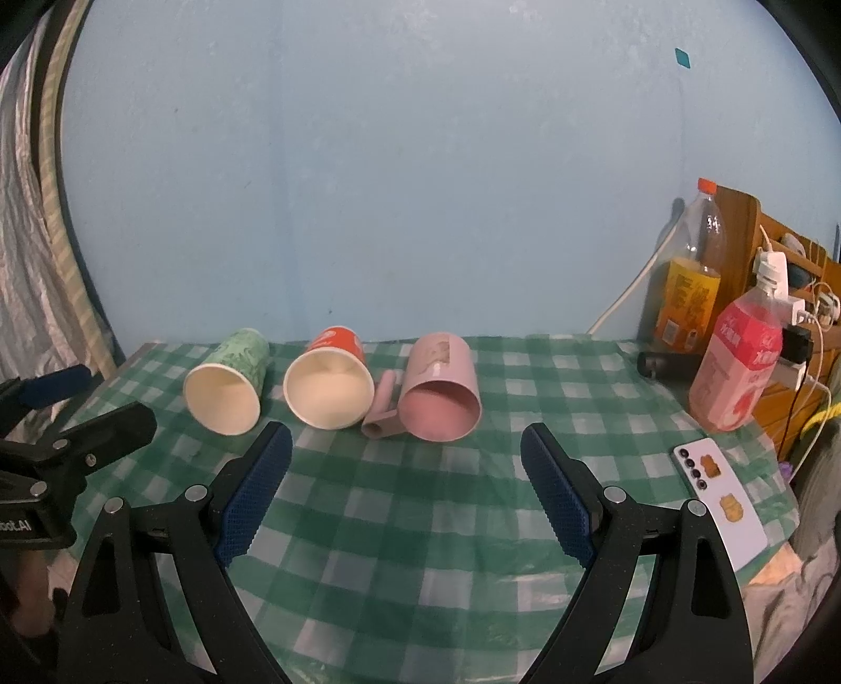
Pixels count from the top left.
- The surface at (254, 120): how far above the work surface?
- 13.0 inches
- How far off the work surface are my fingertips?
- 5.4 inches
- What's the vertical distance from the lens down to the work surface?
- 9.2 inches
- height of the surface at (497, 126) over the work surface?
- 11.4 inches
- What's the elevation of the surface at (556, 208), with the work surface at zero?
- 7.5 inches
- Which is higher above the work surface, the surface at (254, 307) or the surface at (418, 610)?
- the surface at (254, 307)
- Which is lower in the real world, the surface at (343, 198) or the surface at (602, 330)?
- the surface at (602, 330)
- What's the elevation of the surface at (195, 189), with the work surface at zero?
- 10.0 inches
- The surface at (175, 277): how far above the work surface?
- 4.8 inches
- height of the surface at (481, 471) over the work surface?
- 0.0 inches
